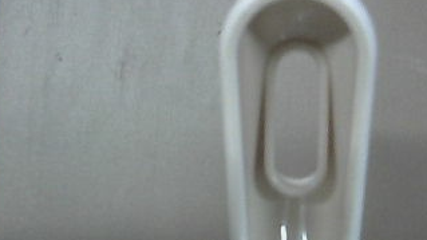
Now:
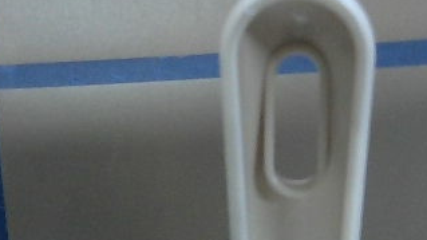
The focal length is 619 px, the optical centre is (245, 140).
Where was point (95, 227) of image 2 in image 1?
out of view
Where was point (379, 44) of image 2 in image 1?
out of view
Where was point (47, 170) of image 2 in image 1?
out of view
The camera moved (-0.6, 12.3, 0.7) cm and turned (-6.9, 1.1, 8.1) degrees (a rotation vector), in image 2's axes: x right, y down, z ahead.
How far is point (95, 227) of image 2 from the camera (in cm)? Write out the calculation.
Same point in image 1: out of view, so can't triangulate
Depth ≈ 25.6 cm
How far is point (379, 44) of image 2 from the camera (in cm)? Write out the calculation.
Same point in image 1: out of view, so can't triangulate
Depth ≈ 24.2 cm
